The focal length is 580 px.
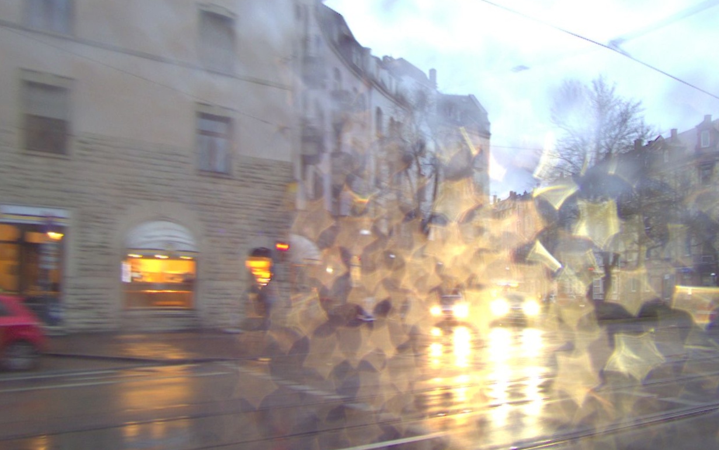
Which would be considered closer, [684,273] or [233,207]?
[684,273]

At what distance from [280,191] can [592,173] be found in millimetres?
19561

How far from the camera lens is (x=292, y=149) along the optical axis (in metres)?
24.5

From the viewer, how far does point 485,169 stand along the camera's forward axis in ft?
177

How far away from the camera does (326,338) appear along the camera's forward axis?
54.7ft

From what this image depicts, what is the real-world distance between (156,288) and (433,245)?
30250 millimetres

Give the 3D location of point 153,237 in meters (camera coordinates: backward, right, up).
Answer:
(-17.88, -6.26, -0.40)

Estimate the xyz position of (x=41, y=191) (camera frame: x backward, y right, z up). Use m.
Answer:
(-17.34, -9.24, 0.91)

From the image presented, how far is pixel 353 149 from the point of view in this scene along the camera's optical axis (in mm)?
38049

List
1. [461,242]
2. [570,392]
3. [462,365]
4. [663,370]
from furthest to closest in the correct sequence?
[461,242] → [570,392] → [663,370] → [462,365]

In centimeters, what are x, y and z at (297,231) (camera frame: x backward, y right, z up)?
(-2559, -270, -30)

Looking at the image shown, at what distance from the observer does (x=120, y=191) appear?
18468 millimetres

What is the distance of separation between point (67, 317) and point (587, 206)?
87.0 feet

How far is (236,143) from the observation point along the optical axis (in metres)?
20.7

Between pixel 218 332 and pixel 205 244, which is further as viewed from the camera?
pixel 205 244

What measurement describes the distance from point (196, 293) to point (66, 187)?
4.94 m

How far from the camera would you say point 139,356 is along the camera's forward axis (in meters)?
12.9

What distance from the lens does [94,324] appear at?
17.7 m

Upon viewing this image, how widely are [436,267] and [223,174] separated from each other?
3062 cm

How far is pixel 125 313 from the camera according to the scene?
59.7 ft

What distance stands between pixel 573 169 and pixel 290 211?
1779cm

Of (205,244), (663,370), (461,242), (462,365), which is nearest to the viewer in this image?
(462,365)

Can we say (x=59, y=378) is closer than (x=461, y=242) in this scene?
Yes
